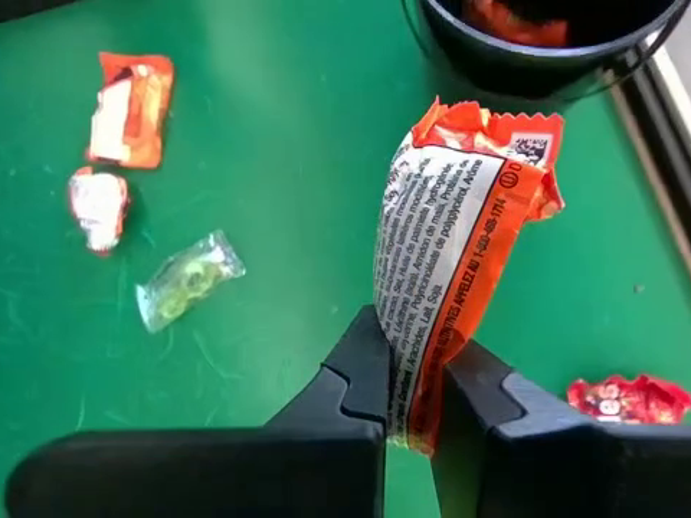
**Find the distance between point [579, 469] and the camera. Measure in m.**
0.038m.

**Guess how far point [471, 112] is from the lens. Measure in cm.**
8.6cm.

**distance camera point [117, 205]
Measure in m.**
0.326m.

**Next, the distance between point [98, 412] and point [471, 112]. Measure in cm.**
32.0cm.

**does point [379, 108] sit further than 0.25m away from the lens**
Yes.

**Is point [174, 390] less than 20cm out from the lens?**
No.

